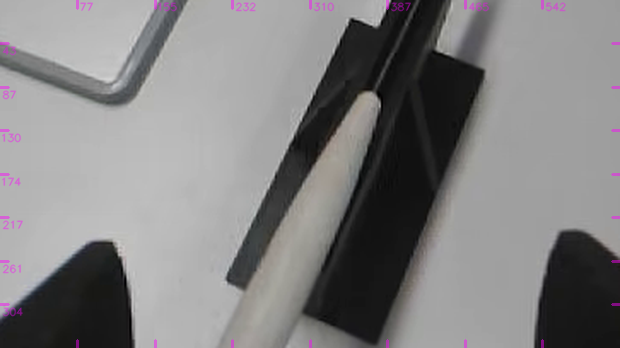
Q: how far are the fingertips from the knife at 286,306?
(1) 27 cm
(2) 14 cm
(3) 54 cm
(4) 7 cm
2
